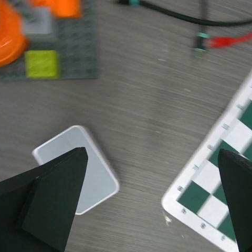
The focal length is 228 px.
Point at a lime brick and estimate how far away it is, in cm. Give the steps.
Position in the image: (42, 64)
Edge pixels: (41, 50), (41, 79)
Apparent span = 79 - 50 = 29 px
Physical span ≈ 3.6 cm
Distance from the camera = focal length × physical span / apparent span = 228 × 3.6 / 29 = 28.3 cm
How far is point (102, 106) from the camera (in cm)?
31.5
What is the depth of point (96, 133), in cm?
31.5
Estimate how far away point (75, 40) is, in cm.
30.3
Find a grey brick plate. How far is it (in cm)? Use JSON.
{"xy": [70, 57], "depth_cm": 30.2}
